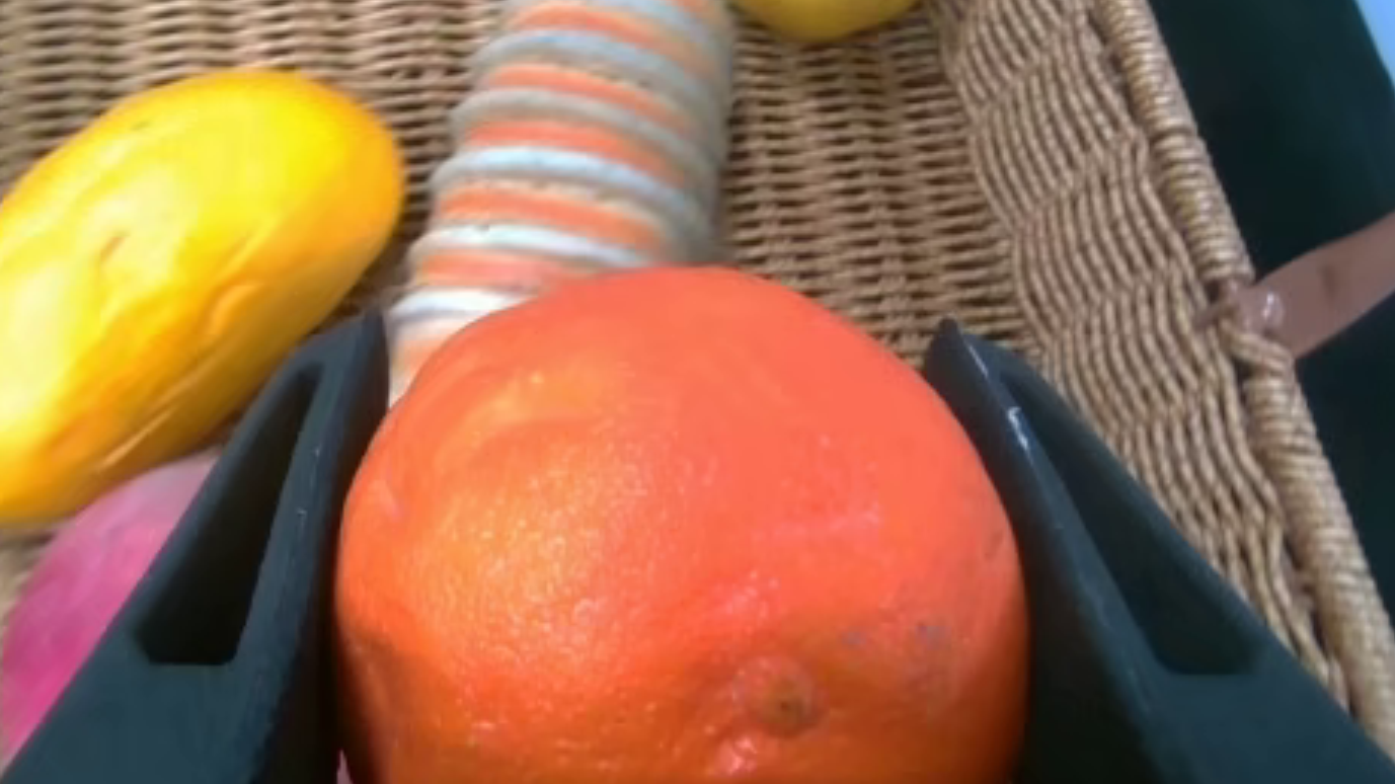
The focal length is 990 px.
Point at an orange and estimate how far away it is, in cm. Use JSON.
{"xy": [685, 597], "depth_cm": 7.5}
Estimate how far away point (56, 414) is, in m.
0.176
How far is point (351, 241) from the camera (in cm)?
20.5
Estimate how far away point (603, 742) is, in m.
0.075
